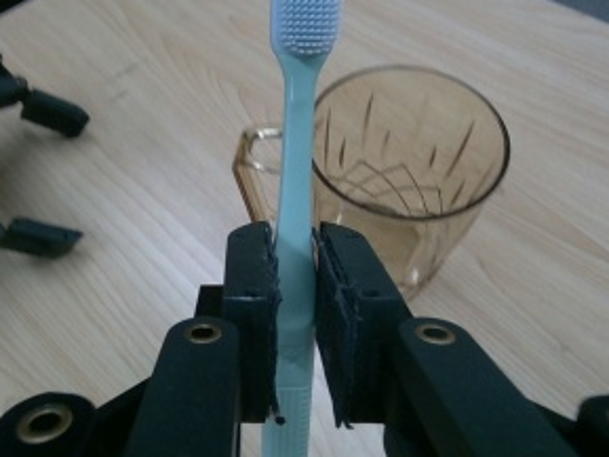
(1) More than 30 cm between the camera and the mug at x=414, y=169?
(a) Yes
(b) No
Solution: b
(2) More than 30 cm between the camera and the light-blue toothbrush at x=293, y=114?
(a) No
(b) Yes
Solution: a
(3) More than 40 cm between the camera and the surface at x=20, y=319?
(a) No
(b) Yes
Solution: a
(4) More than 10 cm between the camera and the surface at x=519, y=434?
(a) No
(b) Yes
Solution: a
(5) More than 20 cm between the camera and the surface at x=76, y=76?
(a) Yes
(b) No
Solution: a
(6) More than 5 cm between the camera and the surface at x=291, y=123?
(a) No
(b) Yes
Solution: b
